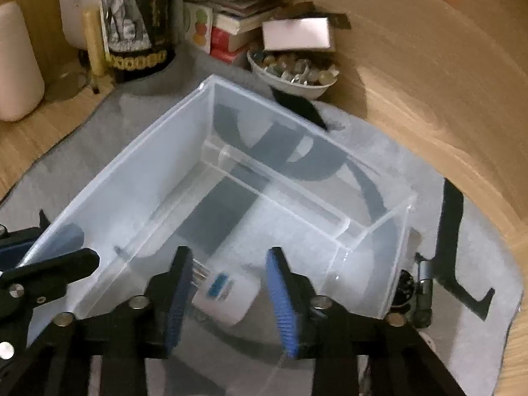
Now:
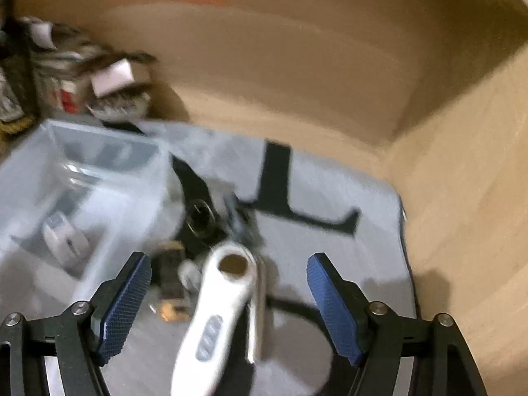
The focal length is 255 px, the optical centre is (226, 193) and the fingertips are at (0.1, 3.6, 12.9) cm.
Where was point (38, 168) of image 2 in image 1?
[177, 142]
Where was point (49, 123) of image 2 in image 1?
[212, 81]
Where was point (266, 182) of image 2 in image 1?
[442, 238]
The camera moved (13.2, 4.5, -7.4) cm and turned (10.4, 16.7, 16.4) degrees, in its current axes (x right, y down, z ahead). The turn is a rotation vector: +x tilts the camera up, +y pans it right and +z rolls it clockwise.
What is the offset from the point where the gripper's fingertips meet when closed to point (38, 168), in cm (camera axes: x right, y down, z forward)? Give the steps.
Match in image 1: (177, 142)
Lens distortion: too large to triangulate
Estimated depth: about 23.7 cm
Right of the camera: about -22.1 cm
Down from the camera: about -2.9 cm
From the fingertips = (right, down, depth) - fingertips = (-22.1, -2.9, 23.7) - (0.1, 3.6, 12.9) = (-22.2, -6.5, 10.8) cm
Is that point where the fingertips would close? no
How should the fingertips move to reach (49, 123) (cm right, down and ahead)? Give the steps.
Match in image 1: (212, 81)
Lens distortion: too large to triangulate
Estimated depth: about 23.6 cm
Right of the camera: about -20.7 cm
Down from the camera: about -8.1 cm
From the fingertips = (right, down, depth) - fingertips = (-20.7, -8.1, 23.6) - (0.1, 3.6, 12.9) = (-20.8, -11.7, 10.7) cm
Is that point where the fingertips would close? no
